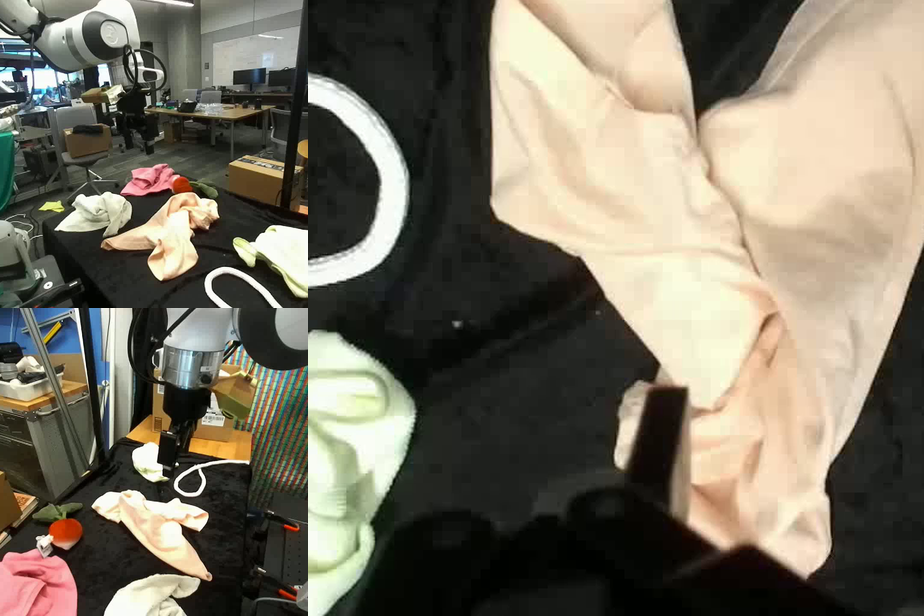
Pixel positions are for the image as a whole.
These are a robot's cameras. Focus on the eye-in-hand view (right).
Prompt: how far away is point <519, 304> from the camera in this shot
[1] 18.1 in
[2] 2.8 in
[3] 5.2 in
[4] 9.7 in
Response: 1

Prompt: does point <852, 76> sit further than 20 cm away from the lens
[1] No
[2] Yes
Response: 2

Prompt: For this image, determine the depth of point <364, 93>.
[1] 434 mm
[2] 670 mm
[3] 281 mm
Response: 1

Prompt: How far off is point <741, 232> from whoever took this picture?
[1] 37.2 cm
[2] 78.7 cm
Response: 1

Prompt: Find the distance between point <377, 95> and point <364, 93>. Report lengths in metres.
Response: 0.006 m

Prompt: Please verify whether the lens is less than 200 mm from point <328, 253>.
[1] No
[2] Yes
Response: 1

